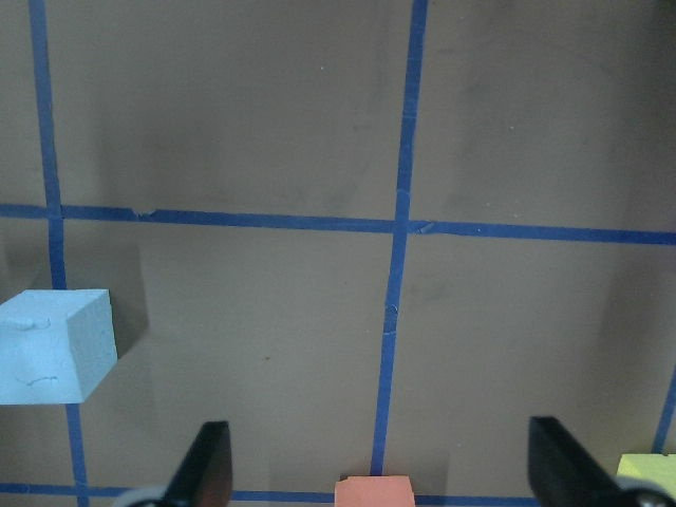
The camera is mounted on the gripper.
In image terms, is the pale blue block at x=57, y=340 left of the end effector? yep
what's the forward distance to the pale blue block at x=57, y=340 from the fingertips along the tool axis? 144mm
